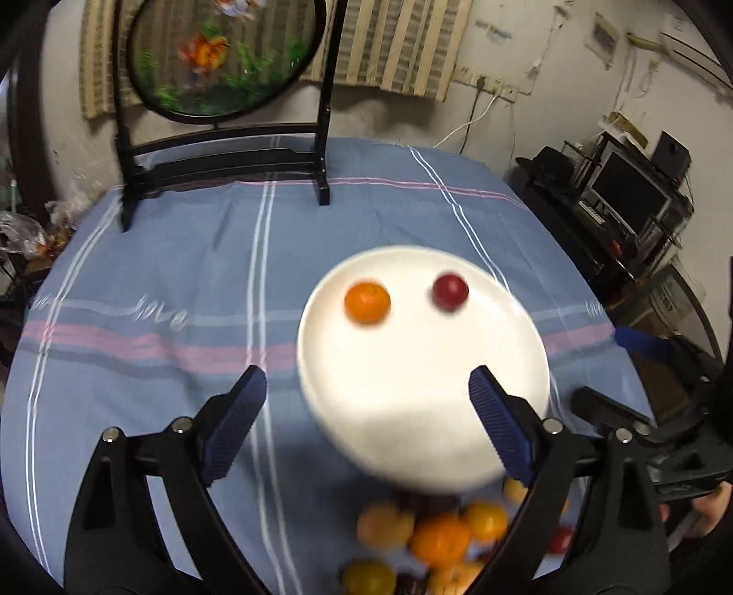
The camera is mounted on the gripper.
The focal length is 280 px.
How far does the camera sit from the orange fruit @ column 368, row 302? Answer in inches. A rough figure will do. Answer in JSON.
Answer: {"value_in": 10}
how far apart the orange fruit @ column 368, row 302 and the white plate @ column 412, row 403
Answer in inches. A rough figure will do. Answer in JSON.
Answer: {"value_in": 4}
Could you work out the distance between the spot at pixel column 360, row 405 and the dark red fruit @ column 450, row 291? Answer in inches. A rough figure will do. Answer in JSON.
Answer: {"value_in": 6}
